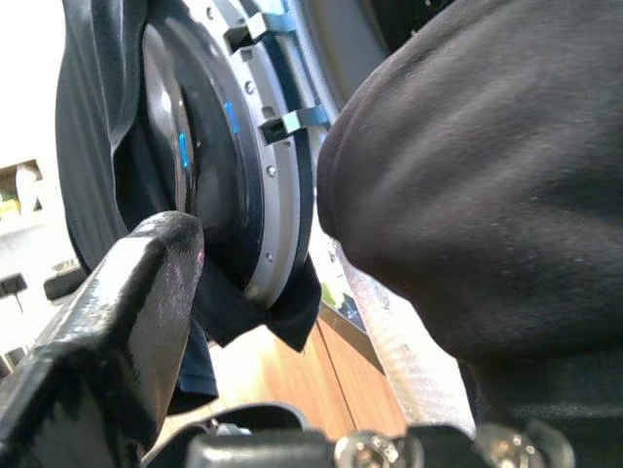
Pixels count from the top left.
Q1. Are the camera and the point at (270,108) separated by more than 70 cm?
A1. Nope.

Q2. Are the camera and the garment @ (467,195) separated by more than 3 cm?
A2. Yep.

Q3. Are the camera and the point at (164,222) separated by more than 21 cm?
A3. Nope.

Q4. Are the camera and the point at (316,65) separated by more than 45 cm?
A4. Nope.

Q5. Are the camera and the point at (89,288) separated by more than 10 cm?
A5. Nope.

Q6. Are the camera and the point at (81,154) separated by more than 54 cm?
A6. Nope.

